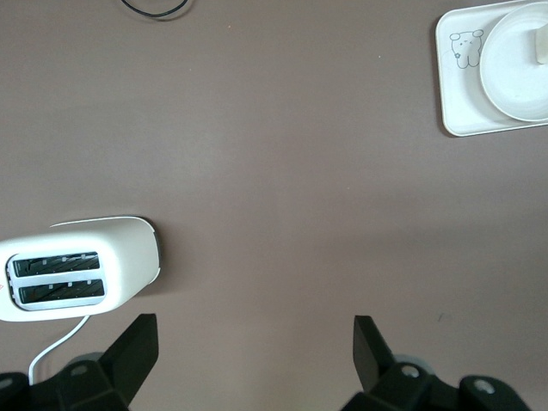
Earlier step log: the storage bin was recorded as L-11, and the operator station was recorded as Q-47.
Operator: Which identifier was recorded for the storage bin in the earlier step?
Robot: The storage bin was recorded as L-11.
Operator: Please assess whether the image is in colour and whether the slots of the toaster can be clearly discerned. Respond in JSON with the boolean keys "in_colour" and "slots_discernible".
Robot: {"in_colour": true, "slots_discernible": true}
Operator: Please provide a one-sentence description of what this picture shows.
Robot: A white two-slot toaster and a white tray holding a round white dish rest on a plain greyish-brown surface, with black gripper parts visible along the bottom edge.
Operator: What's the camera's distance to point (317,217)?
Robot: 62.7 cm.
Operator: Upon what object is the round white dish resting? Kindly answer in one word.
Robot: Tray
